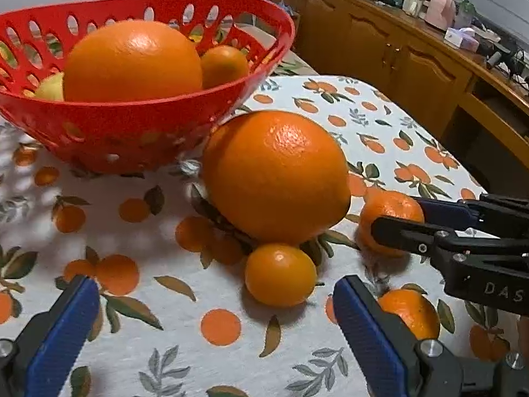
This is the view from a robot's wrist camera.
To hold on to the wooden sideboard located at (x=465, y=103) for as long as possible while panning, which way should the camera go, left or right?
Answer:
right
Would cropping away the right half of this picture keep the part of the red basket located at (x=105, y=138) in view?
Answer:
yes
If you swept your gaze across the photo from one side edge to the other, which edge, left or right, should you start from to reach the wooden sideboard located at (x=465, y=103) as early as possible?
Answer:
right
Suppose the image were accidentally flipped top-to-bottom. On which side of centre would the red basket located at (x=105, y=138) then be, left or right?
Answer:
left
